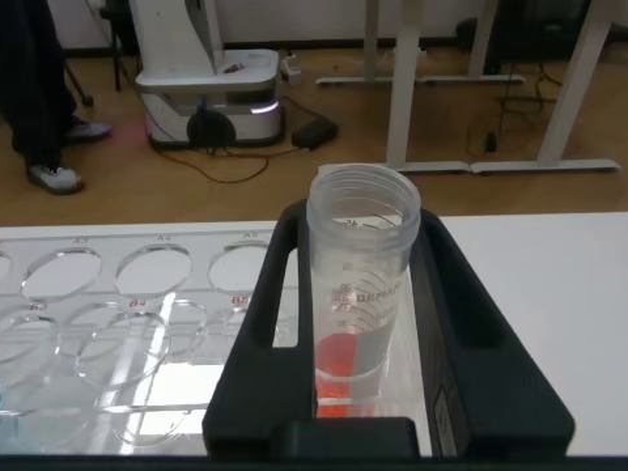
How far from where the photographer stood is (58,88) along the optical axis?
1801 millimetres

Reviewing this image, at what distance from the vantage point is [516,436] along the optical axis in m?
0.070

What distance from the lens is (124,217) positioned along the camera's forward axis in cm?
149.0

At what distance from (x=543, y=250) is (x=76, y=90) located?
2.789m

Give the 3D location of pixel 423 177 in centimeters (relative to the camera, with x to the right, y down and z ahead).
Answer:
(42.4, -22.6, 162.7)

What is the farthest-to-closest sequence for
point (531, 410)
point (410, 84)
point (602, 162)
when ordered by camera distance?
point (602, 162) → point (410, 84) → point (531, 410)

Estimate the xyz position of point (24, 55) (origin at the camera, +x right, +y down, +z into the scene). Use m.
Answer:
(-0.982, -0.610, 1.444)

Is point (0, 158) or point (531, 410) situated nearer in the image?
point (531, 410)

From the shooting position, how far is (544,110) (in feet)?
6.769

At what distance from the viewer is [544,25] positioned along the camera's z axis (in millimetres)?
2516

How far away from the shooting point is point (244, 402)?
3.00 inches

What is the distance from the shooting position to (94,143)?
6.311 ft

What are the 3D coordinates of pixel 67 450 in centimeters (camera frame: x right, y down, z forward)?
(-10.3, 9.0, 17.8)

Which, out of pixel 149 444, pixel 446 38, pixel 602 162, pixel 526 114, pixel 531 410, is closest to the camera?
pixel 531 410

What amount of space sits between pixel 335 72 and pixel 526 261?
2.498 metres

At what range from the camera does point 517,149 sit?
69.87 inches

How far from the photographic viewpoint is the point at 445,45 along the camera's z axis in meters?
2.893

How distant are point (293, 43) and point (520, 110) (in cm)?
164.3

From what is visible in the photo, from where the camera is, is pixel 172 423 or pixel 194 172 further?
pixel 194 172

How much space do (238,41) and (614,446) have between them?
3.179 metres

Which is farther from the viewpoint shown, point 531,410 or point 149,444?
point 149,444

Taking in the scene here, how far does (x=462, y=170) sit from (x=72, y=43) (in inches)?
108.46

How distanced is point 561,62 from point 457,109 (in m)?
1.103
